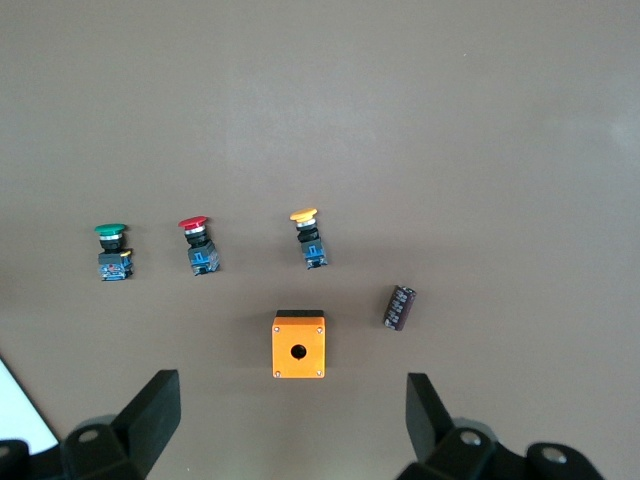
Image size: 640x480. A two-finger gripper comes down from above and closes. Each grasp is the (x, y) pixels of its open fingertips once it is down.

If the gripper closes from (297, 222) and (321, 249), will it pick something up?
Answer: No

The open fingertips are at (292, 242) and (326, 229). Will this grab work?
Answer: Yes

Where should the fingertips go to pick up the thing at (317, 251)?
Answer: [[293, 242], [326, 233]]

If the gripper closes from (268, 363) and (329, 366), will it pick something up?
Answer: Yes

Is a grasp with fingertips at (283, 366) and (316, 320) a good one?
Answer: No

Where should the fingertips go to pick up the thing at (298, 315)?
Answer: [[268, 342], [330, 342]]

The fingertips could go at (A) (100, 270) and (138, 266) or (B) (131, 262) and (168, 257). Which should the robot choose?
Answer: A

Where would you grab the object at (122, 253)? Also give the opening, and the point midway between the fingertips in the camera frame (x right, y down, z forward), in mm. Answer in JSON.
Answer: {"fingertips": [[92, 251], [142, 247]], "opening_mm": 73, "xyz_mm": [-298, 12, 560]}

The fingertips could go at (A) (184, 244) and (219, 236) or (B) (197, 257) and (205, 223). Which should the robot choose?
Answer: A

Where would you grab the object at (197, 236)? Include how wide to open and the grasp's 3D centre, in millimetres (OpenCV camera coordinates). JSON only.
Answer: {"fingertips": [[185, 248], [219, 240]], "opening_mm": 51, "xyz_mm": [-174, 4, 559]}

